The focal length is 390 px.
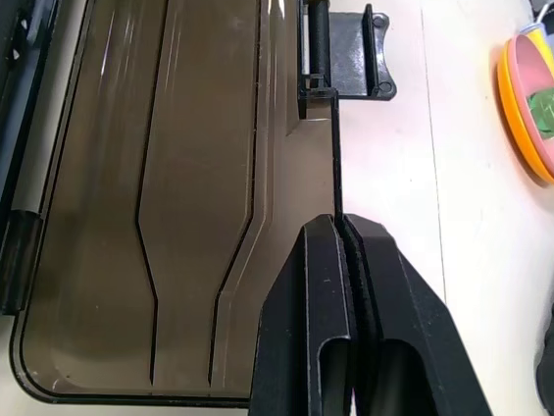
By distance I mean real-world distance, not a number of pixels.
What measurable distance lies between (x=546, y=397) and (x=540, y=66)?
0.382m

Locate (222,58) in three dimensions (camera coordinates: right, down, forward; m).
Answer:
(-0.019, -0.051, 0.132)

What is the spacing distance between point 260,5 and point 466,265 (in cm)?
26.0

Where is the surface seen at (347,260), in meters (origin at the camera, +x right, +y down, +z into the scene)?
(0.014, 0.010, 0.076)

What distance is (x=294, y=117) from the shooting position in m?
0.124

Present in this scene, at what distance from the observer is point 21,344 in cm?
10.3

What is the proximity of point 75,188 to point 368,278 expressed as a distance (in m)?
0.093

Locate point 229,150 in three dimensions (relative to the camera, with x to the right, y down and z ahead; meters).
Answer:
(-0.015, -0.018, 0.123)

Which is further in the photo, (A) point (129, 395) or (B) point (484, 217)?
(B) point (484, 217)

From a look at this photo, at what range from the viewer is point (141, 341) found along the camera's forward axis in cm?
10.4

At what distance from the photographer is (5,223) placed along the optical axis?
4.30 inches

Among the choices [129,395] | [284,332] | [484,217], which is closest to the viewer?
[284,332]

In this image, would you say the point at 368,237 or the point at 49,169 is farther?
the point at 49,169

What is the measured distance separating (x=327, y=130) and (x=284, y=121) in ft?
0.049

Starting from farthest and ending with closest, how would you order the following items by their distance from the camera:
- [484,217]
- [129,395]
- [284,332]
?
[484,217]
[129,395]
[284,332]

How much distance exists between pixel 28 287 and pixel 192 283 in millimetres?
46

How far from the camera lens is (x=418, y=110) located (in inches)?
12.66

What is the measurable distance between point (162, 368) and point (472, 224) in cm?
30.2

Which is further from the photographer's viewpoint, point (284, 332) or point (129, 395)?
point (129, 395)

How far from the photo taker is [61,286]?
0.362ft

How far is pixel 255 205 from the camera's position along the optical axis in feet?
0.384

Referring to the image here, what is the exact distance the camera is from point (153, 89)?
128 mm

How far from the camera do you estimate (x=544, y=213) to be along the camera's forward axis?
17.44 inches
